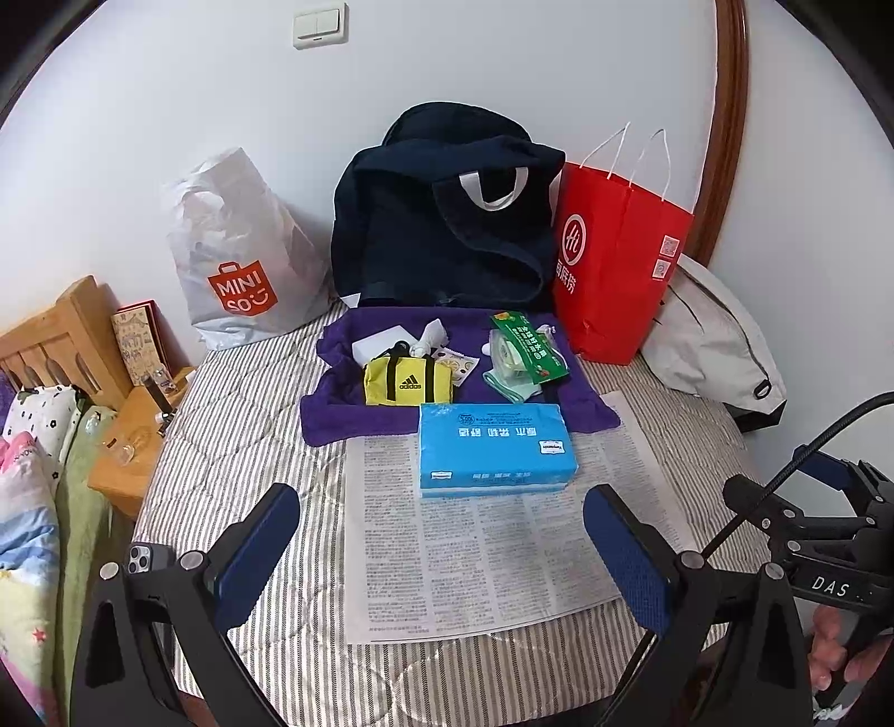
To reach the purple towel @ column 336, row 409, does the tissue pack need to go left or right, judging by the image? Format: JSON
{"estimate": "left"}
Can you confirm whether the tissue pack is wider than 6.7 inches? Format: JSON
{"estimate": false}
